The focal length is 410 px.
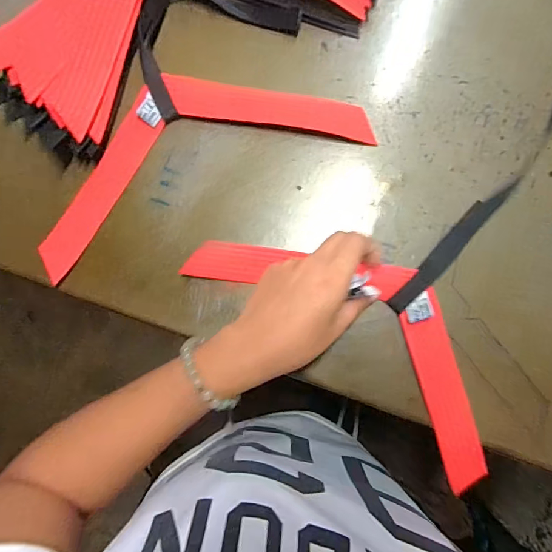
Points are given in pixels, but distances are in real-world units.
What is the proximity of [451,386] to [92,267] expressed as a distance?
1.087ft

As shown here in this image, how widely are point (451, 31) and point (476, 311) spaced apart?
0.248 m

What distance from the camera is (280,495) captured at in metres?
0.251

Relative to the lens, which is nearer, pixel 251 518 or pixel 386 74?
pixel 251 518

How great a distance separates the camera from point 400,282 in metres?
0.349

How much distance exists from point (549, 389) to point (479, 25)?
1.060 feet

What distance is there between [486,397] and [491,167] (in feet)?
0.657

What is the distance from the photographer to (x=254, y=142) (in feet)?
1.219

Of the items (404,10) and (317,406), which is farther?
(317,406)

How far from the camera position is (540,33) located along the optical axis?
0.365 metres

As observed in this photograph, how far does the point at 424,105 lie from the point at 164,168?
239 mm

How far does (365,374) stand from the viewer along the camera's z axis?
0.351m

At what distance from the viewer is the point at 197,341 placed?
0.316 meters

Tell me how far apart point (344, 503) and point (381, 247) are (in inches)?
8.13

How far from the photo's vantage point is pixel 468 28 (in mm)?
367

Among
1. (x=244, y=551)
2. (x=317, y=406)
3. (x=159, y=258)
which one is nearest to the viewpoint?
(x=244, y=551)

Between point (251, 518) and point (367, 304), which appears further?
point (367, 304)

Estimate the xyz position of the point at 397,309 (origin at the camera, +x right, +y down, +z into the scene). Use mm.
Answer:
(105, 30, 351)

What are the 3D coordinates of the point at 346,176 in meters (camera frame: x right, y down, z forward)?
(0.063, -0.089, 0.370)

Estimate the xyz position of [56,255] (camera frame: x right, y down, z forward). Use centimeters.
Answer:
(-19.6, -1.8, 37.2)

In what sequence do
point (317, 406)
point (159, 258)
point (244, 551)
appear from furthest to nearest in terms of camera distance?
point (317, 406) > point (159, 258) > point (244, 551)

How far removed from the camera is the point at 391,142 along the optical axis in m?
0.367

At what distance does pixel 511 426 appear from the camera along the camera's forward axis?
1.104 ft
